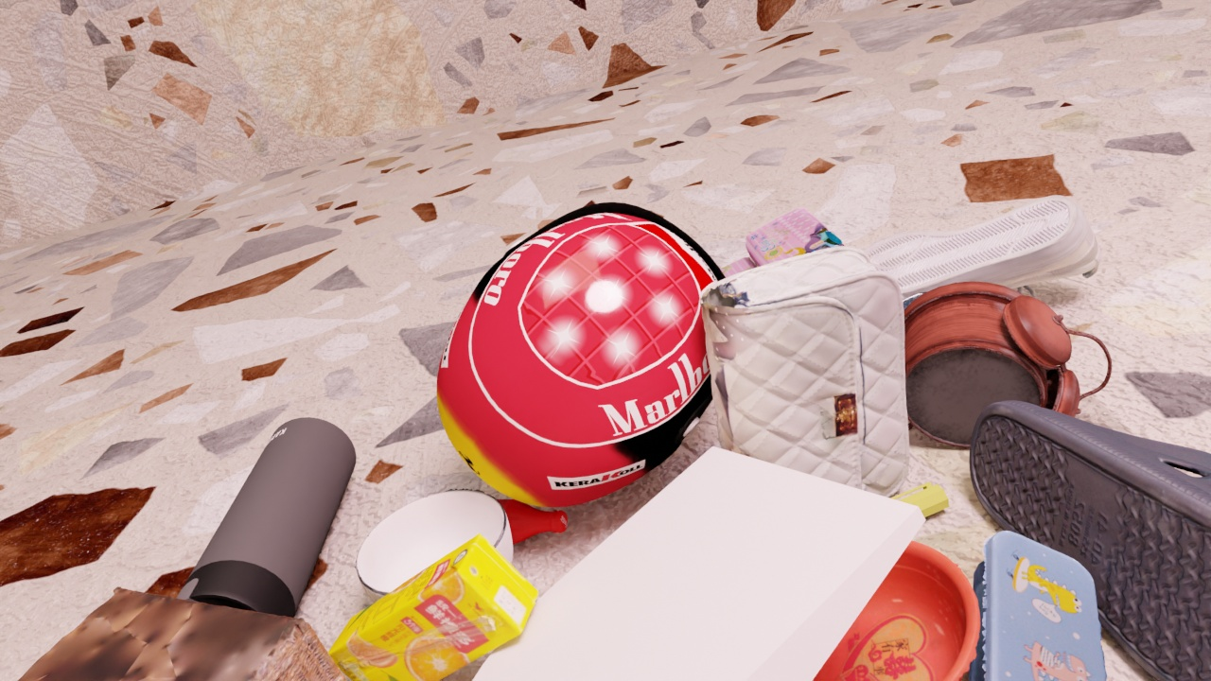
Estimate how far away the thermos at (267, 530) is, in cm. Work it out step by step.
Edge pixels: (334, 424), (231, 607)
True size parallel to the image plane ≈ 17.4 cm
Size in the image = √((334 - 231)² + (607 - 424)²) = 210 px
Focal length ≈ 870 px
Depth = focal length · true size / size in the image = 870 · 17.4 / 210 = 72.1 cm
